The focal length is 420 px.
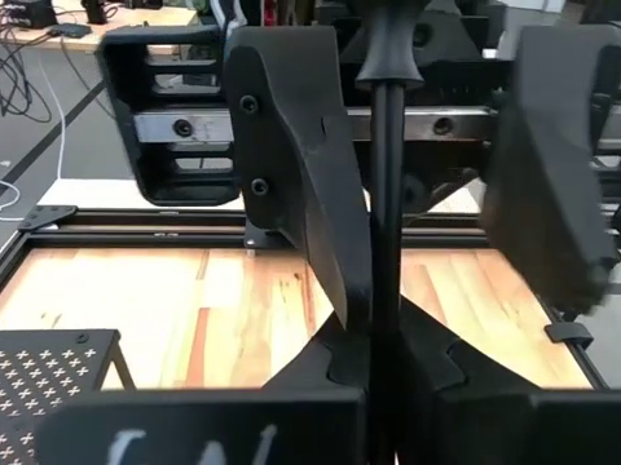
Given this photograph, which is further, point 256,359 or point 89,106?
point 89,106

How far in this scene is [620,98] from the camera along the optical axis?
13.0 cm

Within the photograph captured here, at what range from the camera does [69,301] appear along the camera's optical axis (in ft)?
1.791

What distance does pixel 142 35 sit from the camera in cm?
11.3

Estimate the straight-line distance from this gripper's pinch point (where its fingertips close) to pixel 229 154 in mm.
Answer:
78

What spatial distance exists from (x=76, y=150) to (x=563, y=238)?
9.417ft

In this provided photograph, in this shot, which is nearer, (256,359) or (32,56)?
(256,359)

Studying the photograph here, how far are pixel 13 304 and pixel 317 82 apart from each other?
0.584m

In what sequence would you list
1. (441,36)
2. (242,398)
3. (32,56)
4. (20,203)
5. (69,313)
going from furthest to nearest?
(32,56)
(20,203)
(69,313)
(441,36)
(242,398)

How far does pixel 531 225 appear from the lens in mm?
91

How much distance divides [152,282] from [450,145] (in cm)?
52.1

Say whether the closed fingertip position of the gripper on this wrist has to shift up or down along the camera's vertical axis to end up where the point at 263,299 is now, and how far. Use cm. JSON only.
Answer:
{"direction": "down", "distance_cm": 6.9}

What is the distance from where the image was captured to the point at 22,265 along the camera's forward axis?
59.0 cm

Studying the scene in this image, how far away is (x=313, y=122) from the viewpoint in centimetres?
9.7

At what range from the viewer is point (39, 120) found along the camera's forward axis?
280.5 centimetres

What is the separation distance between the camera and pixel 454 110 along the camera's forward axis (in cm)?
12.8

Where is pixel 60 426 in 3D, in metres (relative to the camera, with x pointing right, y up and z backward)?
(-0.021, -0.017, -0.036)

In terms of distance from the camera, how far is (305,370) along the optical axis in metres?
0.065

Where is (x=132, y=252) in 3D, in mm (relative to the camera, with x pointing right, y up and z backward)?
(-257, -29, -623)

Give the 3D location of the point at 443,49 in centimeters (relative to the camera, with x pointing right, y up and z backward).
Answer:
(4.1, 5.7, -12.8)

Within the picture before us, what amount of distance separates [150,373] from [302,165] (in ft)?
1.478

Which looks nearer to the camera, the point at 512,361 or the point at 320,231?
the point at 320,231

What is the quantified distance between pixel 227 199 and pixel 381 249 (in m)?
0.085

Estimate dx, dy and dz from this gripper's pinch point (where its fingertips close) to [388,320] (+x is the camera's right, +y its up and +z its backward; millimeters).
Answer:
(-1, 2, 25)

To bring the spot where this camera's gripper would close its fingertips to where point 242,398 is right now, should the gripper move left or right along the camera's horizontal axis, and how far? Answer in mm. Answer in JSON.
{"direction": "left", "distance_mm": 23}

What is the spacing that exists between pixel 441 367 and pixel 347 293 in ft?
0.075

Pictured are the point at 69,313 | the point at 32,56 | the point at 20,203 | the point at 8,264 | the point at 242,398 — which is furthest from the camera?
the point at 32,56
